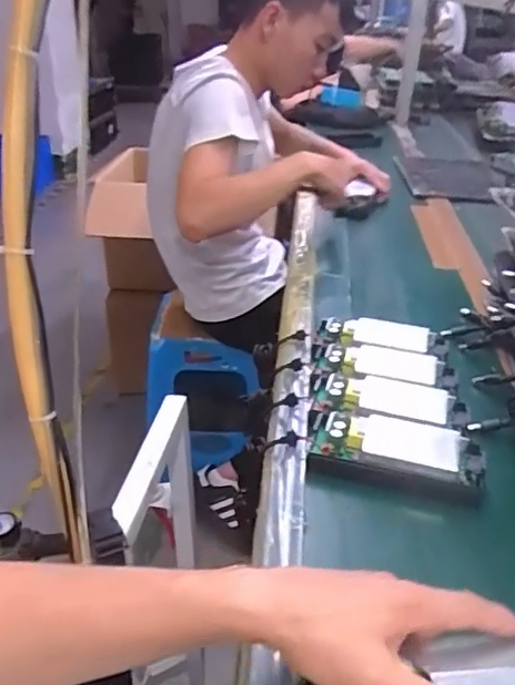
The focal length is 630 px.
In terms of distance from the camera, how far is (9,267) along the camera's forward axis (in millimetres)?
529

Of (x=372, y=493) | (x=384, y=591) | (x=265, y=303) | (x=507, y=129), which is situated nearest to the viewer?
(x=384, y=591)

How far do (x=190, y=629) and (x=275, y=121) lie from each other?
1515mm

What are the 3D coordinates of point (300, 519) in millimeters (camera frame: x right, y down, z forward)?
(38, 157, 551)

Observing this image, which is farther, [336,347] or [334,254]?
[334,254]

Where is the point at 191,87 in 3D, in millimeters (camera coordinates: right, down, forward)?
(-127, -493, 1237)

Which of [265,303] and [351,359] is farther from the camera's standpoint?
[265,303]

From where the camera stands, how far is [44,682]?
39.4 centimetres

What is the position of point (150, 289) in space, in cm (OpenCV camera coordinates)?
(-36.2, -17.8, 214.6)

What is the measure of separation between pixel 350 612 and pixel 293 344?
0.511 meters

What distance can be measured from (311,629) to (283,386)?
0.436 metres

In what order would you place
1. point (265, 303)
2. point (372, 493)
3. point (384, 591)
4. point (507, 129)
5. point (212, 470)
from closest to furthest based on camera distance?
point (384, 591) → point (372, 493) → point (265, 303) → point (212, 470) → point (507, 129)

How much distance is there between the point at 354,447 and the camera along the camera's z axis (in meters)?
0.625

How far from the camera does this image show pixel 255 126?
128.1 centimetres

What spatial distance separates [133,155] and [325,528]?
1.778 meters

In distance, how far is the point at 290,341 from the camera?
0.855 metres

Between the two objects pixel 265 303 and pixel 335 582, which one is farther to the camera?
pixel 265 303

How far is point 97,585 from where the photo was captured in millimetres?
392

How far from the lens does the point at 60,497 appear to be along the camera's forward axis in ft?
1.861

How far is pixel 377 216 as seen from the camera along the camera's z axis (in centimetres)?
146.7

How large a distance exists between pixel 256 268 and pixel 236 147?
337mm

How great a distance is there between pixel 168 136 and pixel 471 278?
82.5 cm

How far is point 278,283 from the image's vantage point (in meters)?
1.525
